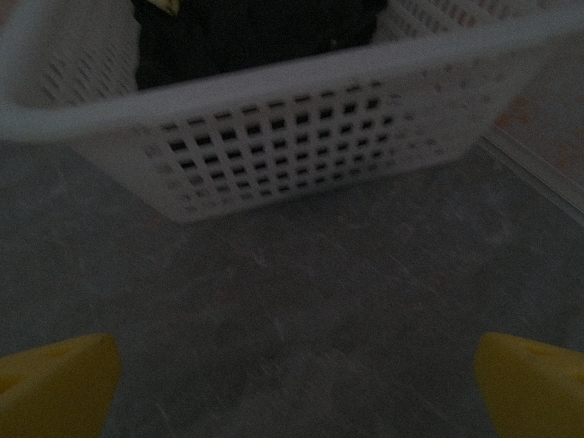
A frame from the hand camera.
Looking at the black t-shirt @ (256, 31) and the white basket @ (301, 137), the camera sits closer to the white basket.
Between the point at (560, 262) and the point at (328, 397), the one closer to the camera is the point at (328, 397).
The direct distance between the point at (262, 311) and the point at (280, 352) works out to 2.3 centimetres.
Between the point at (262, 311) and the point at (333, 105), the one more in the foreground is the point at (333, 105).
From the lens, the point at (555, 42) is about 13.3 centimetres away.
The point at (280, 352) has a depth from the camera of 16.8 centimetres.
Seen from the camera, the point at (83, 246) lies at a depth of 21.6 centimetres.
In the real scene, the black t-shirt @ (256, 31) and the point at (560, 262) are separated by 22.3 centimetres, point to point.
